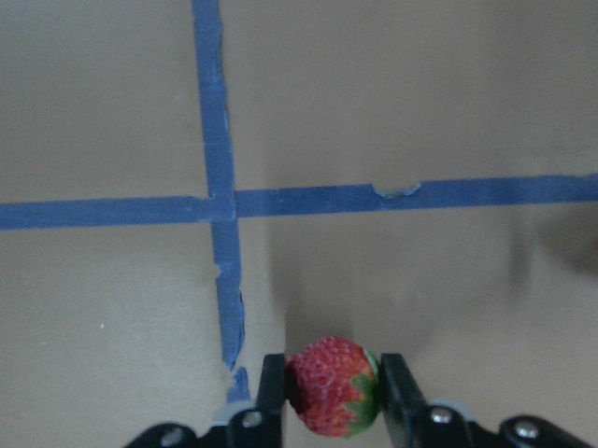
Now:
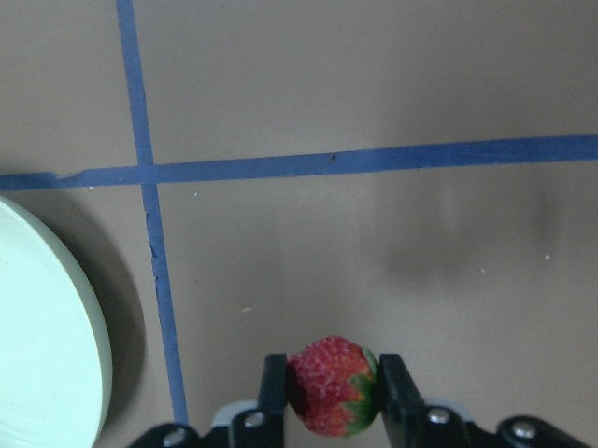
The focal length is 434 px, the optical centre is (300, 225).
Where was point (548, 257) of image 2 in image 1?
[104, 326]
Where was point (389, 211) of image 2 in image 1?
out of view
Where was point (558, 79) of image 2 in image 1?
[85, 142]
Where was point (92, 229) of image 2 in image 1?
out of view
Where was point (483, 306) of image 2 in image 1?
[52, 381]
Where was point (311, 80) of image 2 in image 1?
out of view
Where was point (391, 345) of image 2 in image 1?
out of view
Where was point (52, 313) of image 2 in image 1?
out of view
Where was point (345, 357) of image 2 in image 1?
moved
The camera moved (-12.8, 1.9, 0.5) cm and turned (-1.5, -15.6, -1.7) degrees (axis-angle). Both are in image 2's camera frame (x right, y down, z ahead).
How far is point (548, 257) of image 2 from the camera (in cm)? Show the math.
In image 1: (104, 326)
Lens distortion: small
With the camera's turn undone = (104, 326) rotated by (1.5, 15.6, 1.7) degrees = (232, 303)
Shift in x = 232 - 548 = -316 px
Pixels from centre = 232 - 300 = -68 px
Depth = (focal length * move right - pixels from centre * move ahead) / shift = (434 * (-12.8) - (-68) * 0.5) / (-316) = (-5555.2 - (-34)) / (-316) = -5521.2 / (-316) = 17.5 cm
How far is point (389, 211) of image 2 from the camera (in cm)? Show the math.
In image 1: out of view, so can't triangulate
Depth by eye ≈ 19.0 cm
